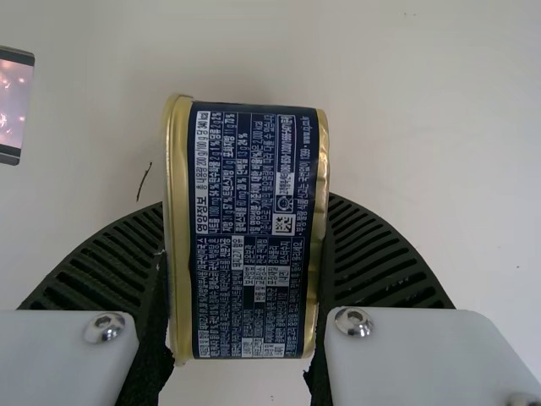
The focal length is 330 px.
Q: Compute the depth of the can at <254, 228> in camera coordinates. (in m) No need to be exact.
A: It's about 0.10 meters away.
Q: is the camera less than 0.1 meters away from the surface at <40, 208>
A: No.
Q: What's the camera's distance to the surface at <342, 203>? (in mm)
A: Estimated at 122 millimeters.
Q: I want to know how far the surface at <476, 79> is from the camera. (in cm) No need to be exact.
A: Its depth is about 18 centimeters.
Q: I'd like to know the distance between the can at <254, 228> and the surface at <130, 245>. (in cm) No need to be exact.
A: Roughly 4 centimeters in a straight line.
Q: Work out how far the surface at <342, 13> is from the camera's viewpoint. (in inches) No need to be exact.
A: Roughly 7 inches from the viewpoint.
